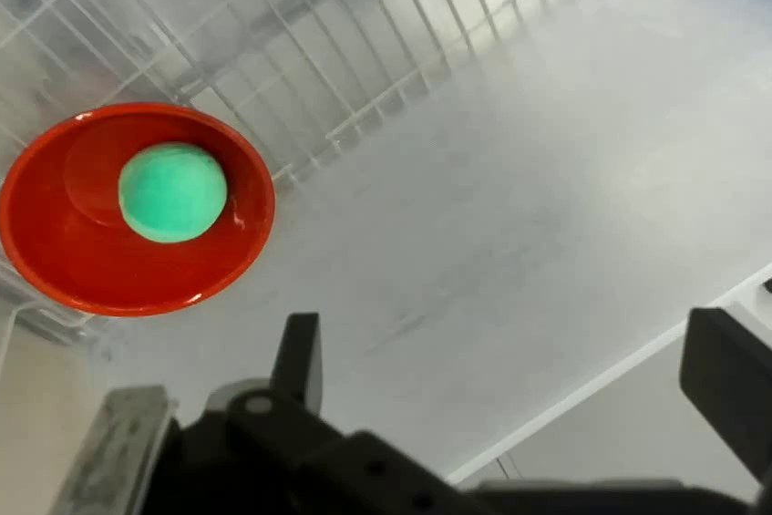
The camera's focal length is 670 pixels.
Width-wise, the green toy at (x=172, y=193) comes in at 6.5cm.
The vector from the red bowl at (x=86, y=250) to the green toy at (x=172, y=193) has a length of 8.4cm.
